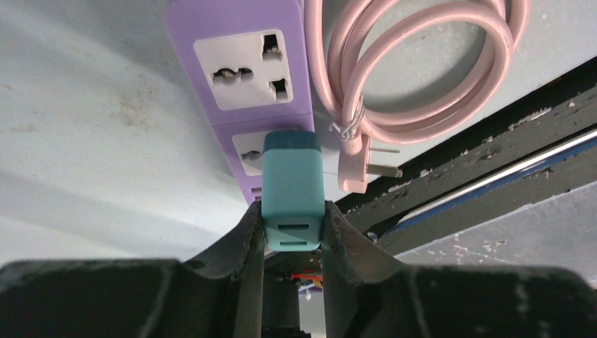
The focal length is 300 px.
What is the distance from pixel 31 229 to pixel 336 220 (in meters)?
0.301

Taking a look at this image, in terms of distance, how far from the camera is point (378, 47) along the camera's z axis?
13.0 centimetres

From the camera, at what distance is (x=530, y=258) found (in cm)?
39.0

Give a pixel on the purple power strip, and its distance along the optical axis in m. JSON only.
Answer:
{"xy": [189, 28], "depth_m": 0.106}

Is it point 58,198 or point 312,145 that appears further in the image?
point 58,198

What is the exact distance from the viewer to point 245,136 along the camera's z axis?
5.84 inches

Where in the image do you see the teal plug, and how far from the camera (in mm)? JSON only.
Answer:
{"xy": [292, 185], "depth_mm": 126}

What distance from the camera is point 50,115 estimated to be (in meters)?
0.169

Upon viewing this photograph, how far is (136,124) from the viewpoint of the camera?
17.9 cm

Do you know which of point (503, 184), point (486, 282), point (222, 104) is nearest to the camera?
point (486, 282)

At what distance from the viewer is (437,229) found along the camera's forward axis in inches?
11.92

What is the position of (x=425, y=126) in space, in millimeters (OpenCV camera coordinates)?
(74, -26, 178)

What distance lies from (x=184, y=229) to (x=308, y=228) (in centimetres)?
19.6

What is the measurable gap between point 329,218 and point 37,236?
309 millimetres

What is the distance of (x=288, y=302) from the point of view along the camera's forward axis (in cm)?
34.1

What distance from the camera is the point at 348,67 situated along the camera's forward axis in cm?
13.9

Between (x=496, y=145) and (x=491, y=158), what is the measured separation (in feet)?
0.048

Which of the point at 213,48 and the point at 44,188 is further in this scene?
the point at 44,188

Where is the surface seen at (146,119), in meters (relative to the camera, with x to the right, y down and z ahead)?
(-0.090, -0.029, 0.176)

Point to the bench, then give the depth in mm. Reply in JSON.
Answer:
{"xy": [85, 140], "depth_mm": 186}
